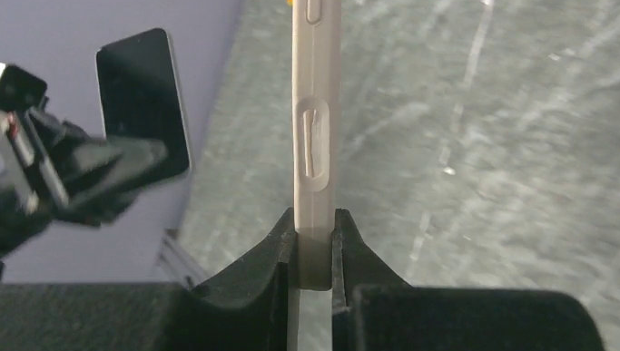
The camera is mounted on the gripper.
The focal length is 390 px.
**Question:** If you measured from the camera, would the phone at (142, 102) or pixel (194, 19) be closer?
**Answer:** phone at (142, 102)

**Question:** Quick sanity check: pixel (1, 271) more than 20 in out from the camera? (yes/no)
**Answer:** no

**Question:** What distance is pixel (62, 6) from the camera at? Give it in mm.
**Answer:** 603

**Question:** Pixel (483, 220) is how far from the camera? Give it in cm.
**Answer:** 31.0

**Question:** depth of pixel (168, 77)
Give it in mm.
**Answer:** 339

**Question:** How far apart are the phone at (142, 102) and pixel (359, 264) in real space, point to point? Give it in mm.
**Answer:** 305

